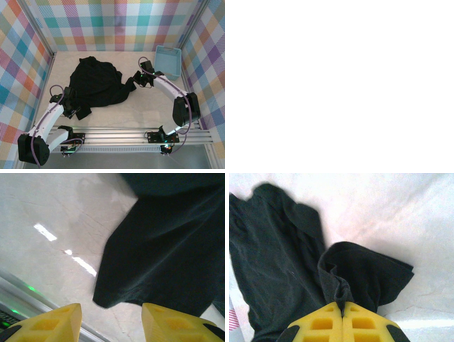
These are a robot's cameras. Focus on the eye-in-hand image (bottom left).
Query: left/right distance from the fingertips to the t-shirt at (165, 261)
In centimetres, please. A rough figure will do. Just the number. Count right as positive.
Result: +6
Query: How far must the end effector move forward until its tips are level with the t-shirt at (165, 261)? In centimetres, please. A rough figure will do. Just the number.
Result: 7
